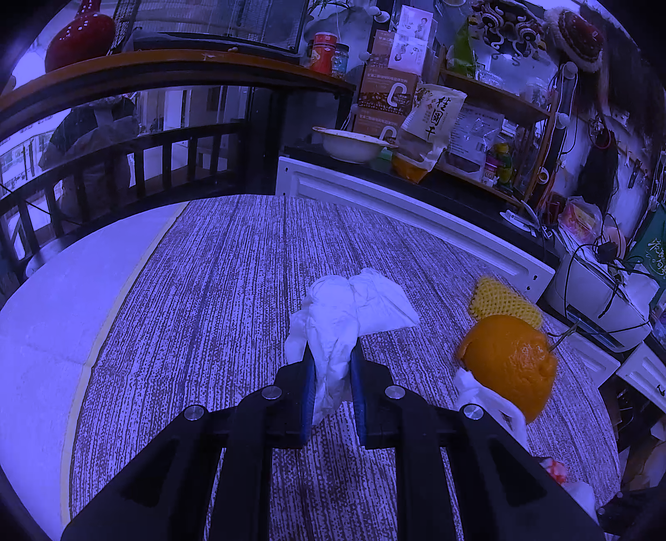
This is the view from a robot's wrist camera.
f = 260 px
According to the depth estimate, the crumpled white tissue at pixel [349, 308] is 0.118 m from the camera.
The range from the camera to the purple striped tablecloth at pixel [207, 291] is 0.217 m.
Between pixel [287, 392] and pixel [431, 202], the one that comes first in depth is pixel [287, 392].
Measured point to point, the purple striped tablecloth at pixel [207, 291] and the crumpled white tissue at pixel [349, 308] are 0.159 m apart.
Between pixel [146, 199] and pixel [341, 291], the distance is 1.173 m.
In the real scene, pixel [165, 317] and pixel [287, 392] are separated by 0.163 m, point to point.
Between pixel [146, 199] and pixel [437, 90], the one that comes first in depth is pixel [437, 90].
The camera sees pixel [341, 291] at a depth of 0.122 m.
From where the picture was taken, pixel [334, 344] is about 0.108 m away.
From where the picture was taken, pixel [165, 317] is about 0.182 m away.
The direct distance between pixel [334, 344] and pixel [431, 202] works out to 0.527 m.
